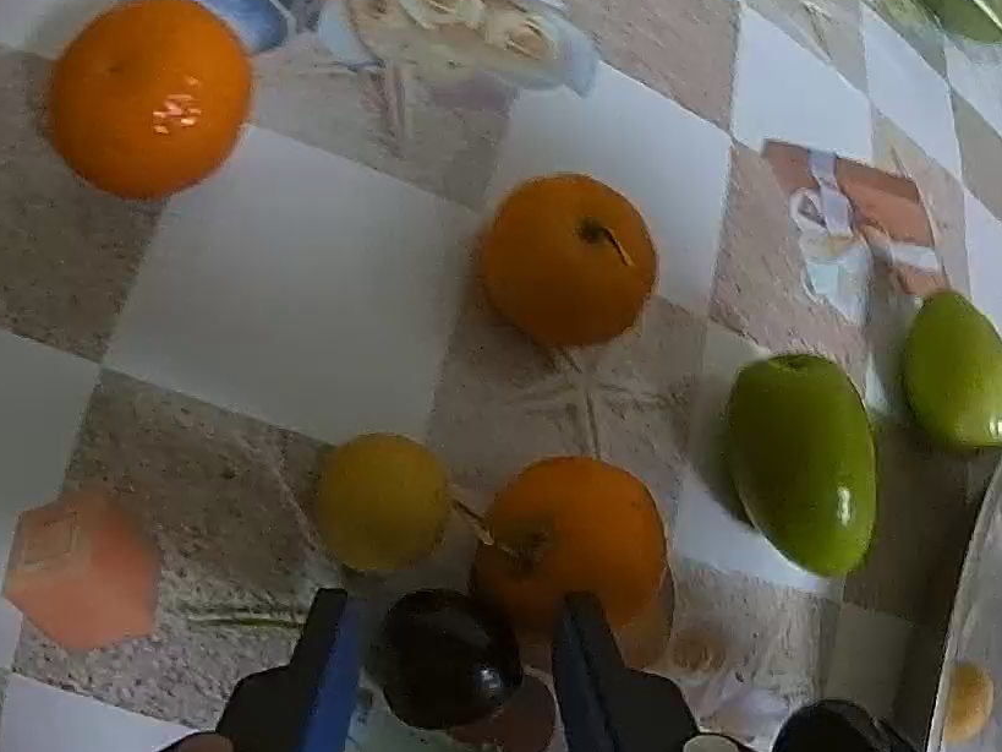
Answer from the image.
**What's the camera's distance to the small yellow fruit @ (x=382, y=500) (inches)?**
5.1

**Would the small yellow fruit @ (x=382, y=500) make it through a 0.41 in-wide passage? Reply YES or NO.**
NO

